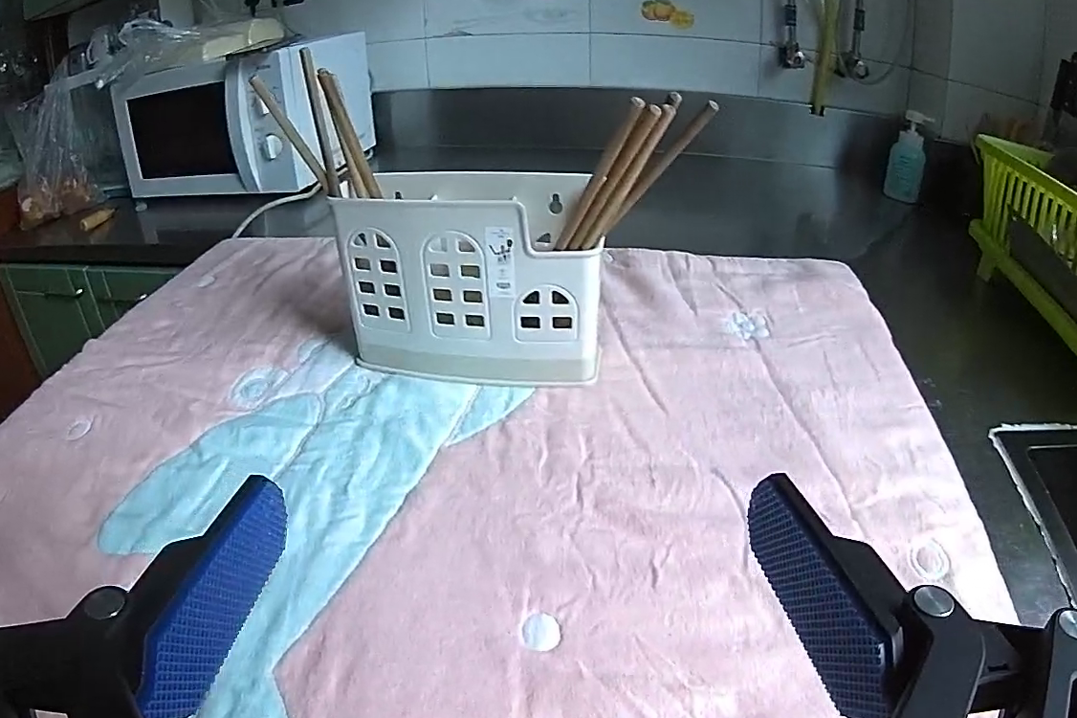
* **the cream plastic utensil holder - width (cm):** 19
